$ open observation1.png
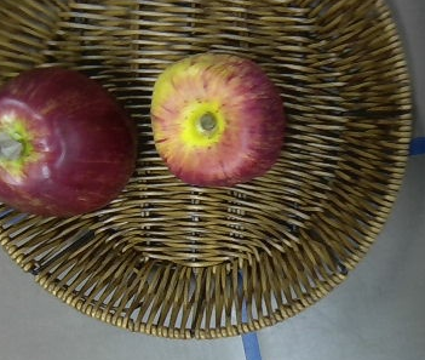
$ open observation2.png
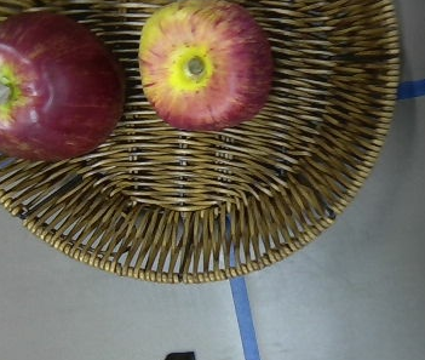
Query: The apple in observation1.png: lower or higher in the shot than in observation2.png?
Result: lower
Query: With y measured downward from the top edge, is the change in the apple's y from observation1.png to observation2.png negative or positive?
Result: negative
